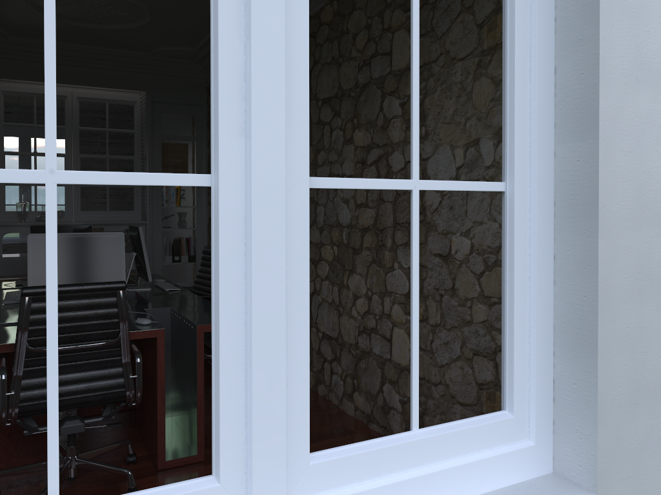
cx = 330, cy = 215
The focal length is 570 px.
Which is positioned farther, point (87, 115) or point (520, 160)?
point (87, 115)

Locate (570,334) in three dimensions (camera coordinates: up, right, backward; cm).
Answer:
(-29, 58, -139)

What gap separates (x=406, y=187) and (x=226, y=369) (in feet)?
1.78

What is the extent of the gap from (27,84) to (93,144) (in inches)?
35.2

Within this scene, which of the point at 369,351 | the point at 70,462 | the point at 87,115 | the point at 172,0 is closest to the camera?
the point at 70,462

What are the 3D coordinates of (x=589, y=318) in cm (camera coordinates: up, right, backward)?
(-24, 61, -134)

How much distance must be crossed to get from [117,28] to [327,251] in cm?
294

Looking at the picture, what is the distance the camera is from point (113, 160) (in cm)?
658

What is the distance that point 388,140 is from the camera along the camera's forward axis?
3.31 meters

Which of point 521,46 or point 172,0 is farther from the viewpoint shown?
point 172,0

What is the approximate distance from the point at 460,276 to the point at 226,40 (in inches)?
78.7

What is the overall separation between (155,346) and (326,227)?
59.1 inches

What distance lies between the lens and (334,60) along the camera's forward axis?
390cm

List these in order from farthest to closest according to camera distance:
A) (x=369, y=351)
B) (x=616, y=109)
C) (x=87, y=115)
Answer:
(x=87, y=115) → (x=369, y=351) → (x=616, y=109)

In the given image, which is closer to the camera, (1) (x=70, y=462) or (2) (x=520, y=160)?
(2) (x=520, y=160)

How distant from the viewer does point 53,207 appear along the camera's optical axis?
3.09 ft

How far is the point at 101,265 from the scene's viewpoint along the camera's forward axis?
3.14m

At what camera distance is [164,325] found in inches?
140

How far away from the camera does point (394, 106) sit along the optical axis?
3.24m

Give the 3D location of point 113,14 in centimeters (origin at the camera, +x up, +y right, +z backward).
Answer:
(171, -184, -485)

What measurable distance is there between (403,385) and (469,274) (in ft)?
2.85

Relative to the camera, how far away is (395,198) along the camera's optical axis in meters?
3.27

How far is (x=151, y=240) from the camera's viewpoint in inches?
253
